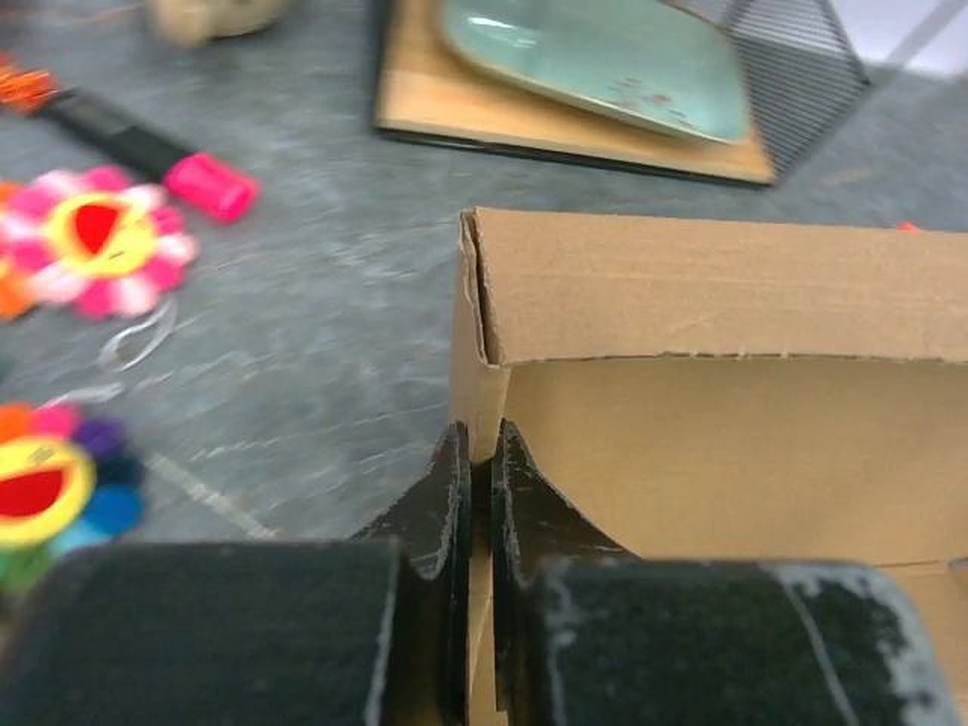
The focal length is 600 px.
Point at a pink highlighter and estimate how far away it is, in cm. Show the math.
Position in the image: (192, 174)
Edge pixels: (52, 96), (248, 207)
Apparent span = √((248 − 52)² + (207 − 96)²) = 225 px
Real span ≈ 10.9 cm
Depth = focal length × real span / apparent span = 600 × 10.9 / 225 = 29.1 cm
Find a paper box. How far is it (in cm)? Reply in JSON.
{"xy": [737, 389], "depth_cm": 19.3}
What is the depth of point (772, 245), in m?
0.147
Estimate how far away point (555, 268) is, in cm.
12.9
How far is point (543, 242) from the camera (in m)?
0.136
